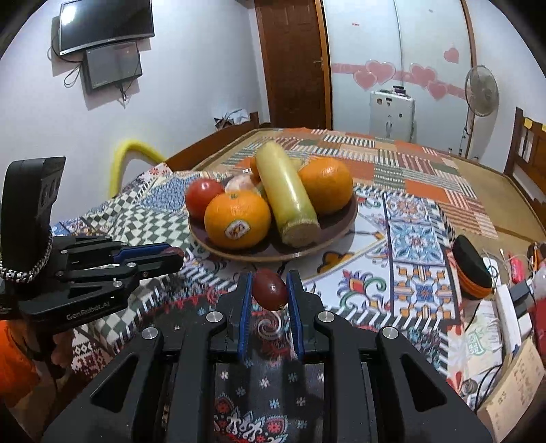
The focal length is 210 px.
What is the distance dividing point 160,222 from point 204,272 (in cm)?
13.4

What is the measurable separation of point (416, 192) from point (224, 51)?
7.322 ft

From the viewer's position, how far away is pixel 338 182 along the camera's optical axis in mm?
196

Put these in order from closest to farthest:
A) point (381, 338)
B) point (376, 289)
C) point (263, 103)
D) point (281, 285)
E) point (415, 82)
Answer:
point (381, 338)
point (281, 285)
point (376, 289)
point (415, 82)
point (263, 103)

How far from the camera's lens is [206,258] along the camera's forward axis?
0.213 meters

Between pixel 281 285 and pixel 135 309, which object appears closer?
pixel 281 285

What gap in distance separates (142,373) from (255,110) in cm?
291.5

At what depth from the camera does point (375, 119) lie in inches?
53.89

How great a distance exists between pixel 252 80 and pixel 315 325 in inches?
113.23

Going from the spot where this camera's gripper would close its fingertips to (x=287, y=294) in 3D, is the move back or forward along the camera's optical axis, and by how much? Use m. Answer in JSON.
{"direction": "back", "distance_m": 0.020}

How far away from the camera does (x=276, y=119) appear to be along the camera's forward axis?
2675 mm

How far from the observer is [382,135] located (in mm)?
1407

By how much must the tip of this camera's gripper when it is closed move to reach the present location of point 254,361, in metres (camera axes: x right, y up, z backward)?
(-0.010, -0.057, 0.005)

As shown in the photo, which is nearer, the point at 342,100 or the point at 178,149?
the point at 178,149

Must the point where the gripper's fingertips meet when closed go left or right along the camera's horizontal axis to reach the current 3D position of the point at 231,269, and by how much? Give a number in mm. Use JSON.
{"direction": "left", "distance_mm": 34}

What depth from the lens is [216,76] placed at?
5.458 feet

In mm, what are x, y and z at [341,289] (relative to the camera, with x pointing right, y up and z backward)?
(63, -54, -166)

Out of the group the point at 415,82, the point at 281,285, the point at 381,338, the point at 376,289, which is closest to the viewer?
the point at 381,338

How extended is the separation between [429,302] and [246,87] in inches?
107.47

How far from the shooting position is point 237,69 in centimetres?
191.1

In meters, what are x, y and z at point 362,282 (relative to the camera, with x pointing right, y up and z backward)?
(0.084, -0.050, -0.168)

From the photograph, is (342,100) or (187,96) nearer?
(187,96)

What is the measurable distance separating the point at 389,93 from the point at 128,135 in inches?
75.13

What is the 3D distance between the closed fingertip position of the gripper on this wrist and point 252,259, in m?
0.043

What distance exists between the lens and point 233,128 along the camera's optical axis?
1142 mm

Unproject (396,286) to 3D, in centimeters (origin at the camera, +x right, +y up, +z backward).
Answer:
(11.5, -5.3, -15.7)

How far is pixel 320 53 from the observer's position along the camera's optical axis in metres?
1.824
